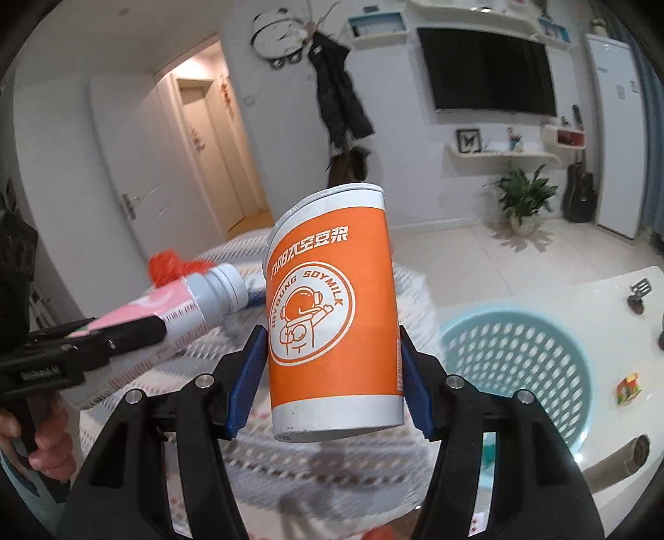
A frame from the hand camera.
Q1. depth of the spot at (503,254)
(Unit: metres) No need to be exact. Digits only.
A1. 1.4

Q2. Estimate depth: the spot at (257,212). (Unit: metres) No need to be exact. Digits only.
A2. 3.4

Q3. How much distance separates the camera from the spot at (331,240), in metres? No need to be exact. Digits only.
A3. 0.1

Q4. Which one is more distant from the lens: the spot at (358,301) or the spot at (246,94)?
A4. spot at (246,94)

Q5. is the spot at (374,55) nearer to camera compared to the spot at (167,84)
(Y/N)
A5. Y

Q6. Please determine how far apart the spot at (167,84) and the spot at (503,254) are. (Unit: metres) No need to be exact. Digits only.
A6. 3.2

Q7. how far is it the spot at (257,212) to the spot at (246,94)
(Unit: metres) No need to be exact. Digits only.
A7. 2.0

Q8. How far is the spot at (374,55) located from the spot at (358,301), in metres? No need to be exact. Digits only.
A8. 1.8

